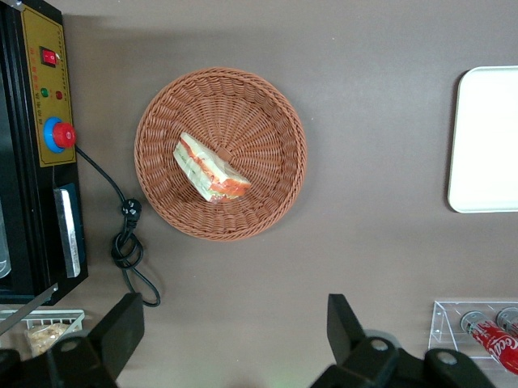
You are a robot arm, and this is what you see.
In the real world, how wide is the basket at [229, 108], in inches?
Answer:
Roughly 11.4 inches.
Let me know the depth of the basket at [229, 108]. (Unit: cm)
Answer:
The depth is 55.4 centimeters.
